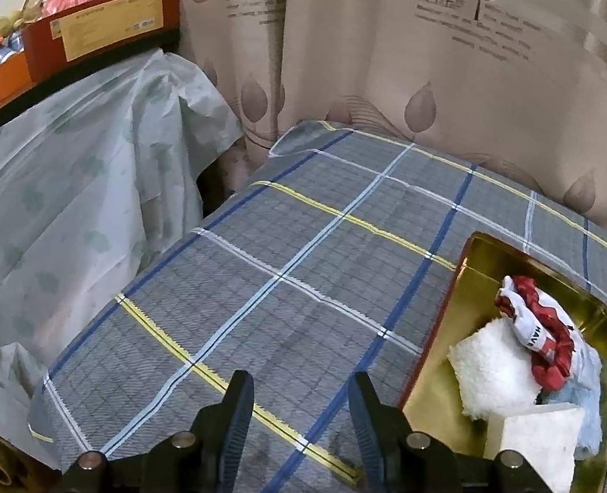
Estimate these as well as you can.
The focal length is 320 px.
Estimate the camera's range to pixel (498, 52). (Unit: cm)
31.3

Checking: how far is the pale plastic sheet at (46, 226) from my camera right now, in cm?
48.8

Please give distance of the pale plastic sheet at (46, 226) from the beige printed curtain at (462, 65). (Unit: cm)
77.6

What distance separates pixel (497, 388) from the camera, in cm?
16.9

